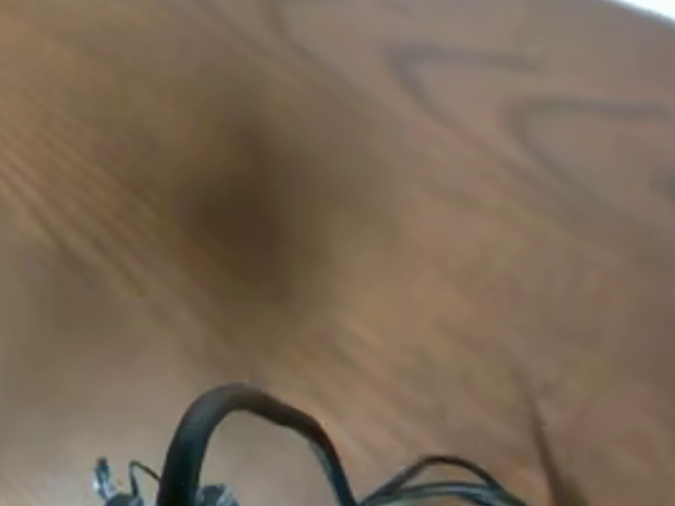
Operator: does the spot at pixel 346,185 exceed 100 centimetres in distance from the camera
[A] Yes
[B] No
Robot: [B]
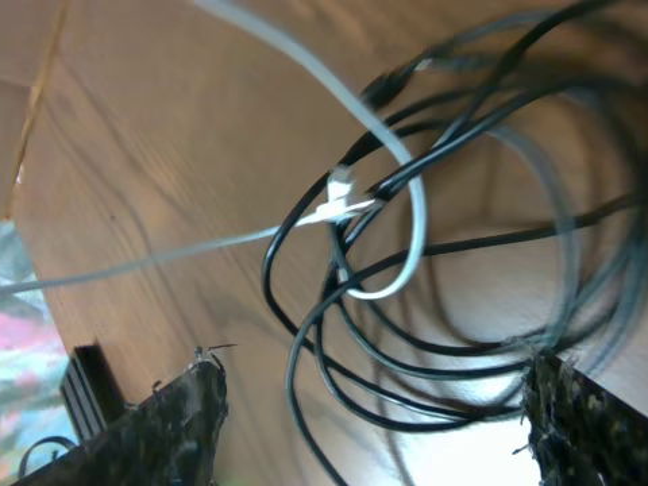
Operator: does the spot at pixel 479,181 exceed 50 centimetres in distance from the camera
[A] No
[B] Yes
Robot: [A]
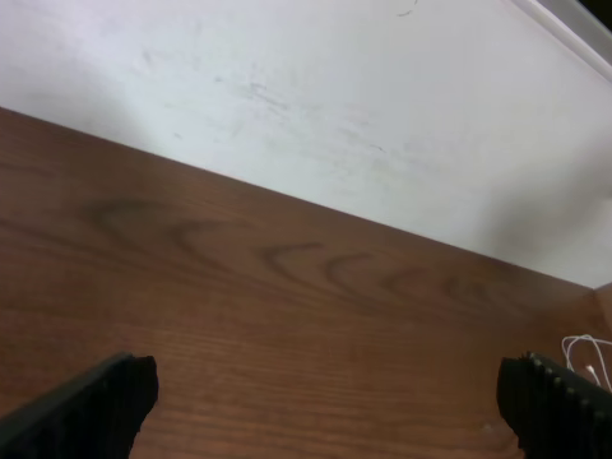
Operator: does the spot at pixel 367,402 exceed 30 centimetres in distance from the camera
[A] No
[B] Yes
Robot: [B]
